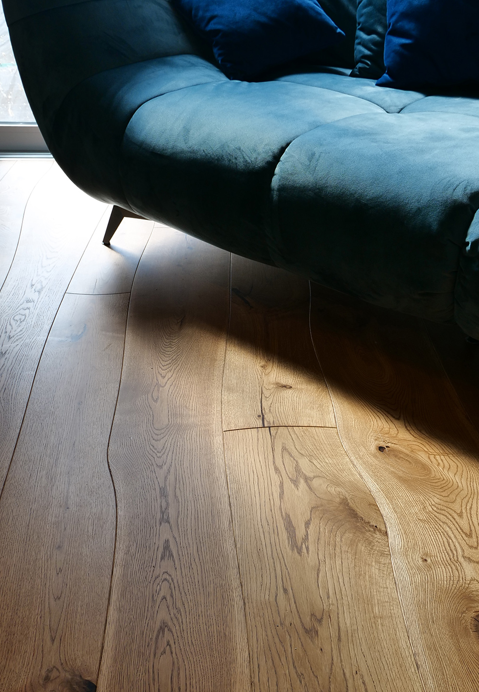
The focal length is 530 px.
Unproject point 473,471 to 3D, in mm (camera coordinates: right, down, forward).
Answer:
(376, 202, 853)

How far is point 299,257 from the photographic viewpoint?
1016 millimetres

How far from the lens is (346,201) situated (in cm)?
89

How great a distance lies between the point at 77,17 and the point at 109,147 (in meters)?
0.36

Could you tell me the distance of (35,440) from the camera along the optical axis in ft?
3.00

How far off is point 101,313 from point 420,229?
0.76 metres

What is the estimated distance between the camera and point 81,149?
50.9 inches

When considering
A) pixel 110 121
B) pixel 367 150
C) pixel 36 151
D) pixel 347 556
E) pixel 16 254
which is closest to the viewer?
pixel 347 556

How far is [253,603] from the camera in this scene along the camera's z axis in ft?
2.21

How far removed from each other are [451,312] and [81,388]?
69 cm

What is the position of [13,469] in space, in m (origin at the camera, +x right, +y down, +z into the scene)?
(-0.37, 0.20, 0.86)

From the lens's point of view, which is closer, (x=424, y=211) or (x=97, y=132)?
(x=424, y=211)

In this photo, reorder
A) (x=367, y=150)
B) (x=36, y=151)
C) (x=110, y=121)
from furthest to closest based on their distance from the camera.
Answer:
(x=36, y=151) → (x=110, y=121) → (x=367, y=150)

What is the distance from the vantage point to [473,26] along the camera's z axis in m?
1.21

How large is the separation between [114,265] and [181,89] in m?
0.49

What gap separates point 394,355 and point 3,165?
1.88m

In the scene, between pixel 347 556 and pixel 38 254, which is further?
pixel 38 254

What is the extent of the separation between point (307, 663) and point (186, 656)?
5.5 inches

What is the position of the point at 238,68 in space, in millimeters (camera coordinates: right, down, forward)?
(-2, -748, 1436)

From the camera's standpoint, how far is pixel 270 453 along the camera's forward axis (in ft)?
2.91

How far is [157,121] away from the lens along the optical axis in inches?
45.2

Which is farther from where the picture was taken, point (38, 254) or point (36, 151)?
point (36, 151)

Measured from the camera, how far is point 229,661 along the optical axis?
24.3 inches
